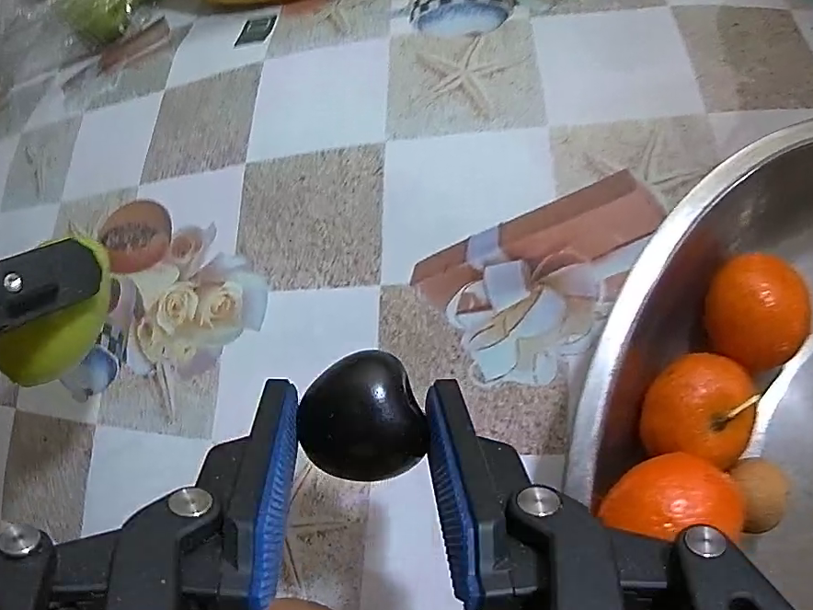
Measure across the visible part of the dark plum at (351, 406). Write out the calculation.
Actual span ≈ 2.8 cm
Opposite edges: (333, 365), (384, 479)
Apparent span = √((384 - 333)² + (479 - 365)²) = 125 px
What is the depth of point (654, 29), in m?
0.21
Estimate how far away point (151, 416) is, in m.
0.22
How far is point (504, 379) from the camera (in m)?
0.18
